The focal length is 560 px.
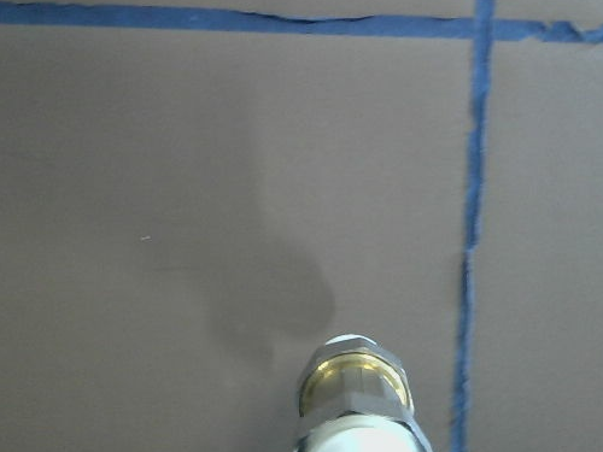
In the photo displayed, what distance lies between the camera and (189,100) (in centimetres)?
26.2

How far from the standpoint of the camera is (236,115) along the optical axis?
263 mm

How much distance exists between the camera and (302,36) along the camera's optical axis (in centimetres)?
26.0

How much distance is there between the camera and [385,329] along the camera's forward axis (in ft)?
0.899

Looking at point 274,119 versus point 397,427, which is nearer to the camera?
point 397,427

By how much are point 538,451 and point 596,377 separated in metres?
0.048

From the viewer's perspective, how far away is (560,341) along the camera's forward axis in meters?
0.278

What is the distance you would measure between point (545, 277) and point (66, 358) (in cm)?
23.5

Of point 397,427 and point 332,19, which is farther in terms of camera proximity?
point 332,19

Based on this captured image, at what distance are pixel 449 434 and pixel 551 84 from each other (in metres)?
0.180

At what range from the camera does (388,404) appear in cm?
18.0

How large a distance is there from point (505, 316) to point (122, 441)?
19.7 cm

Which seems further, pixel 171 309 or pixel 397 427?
pixel 171 309

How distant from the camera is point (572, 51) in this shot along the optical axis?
26.4 cm

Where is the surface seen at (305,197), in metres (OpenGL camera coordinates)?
(0.002, 0.014, -0.267)

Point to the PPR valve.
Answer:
[356,401]

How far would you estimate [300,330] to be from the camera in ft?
0.896

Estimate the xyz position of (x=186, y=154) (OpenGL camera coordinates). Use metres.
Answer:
(-0.054, 0.033, -0.264)
